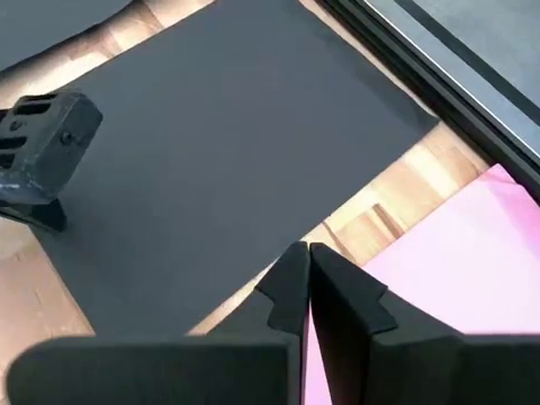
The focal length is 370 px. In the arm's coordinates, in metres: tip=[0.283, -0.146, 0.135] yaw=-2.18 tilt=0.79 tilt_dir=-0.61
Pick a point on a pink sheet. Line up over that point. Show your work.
Pink sheet: pixel (479, 270)
Spot straight below the gripper: (287, 321)
Offset right in the picture ≈ 0.137 m
Offset up in the picture ≈ 0.036 m
Picture right, in the arm's axes = (cos(yaw), sin(yaw)) = (cos(-2.18), sin(-2.18)) = (-0.572, -0.820)
Picture up, in the arm's axes = (-sin(yaw), cos(yaw)) = (0.820, -0.572)
Move = offset right × picture right + offset up × picture up = 0.137 × (-0.572, -0.820) + 0.036 × (0.820, -0.572) = (-0.049, -0.133) m
Goal = tip + move = (0.283, -0.146) + (-0.049, -0.133) = (0.234, -0.279) m
Length of the move = √((-0.049)² + (-0.133)²) = 0.142 m
Lined up before moving (within 0.02 m)? 0.142 ≥ 0.02, so no
